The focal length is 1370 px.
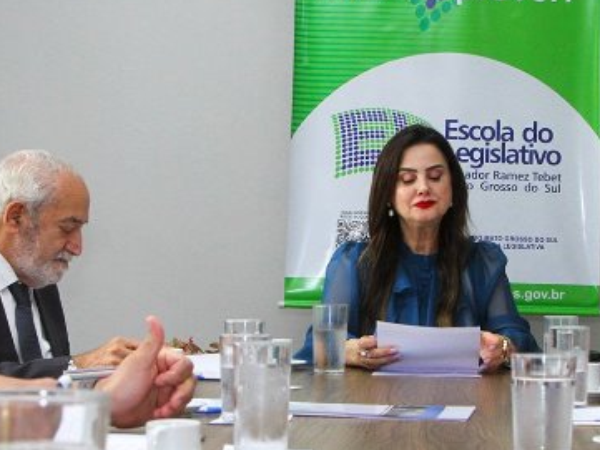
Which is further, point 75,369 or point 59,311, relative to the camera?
point 59,311

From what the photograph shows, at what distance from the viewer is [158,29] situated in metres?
5.70

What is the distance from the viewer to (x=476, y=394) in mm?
2921

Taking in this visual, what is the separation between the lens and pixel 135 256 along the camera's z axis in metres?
5.69

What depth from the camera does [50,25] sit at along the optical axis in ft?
18.7

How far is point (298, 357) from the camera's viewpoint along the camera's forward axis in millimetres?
3906

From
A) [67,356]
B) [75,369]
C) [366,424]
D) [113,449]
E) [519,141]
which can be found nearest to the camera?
[113,449]

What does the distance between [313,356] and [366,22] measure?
6.30 ft

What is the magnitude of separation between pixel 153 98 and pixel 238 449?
13.1ft

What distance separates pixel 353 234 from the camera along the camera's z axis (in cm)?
518

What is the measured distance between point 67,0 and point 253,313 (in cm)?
151

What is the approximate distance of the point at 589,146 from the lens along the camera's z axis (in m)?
5.20

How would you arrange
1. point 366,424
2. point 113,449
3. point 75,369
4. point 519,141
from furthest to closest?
point 519,141
point 75,369
point 366,424
point 113,449

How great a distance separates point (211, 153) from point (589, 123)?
60.8 inches

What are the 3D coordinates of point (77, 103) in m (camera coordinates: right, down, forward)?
(-0.93, -0.50, 5.70)

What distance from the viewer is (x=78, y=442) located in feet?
2.68

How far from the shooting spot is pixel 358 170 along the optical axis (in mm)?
5191

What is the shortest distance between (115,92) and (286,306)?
1.21 m

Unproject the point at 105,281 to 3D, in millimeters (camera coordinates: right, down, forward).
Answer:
(-811, 236, 5683)

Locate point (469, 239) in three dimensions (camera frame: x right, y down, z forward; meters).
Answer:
(0.55, 0.05, 4.41)

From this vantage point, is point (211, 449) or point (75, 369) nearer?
point (211, 449)

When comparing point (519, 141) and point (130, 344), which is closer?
point (130, 344)

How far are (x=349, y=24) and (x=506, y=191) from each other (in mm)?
872
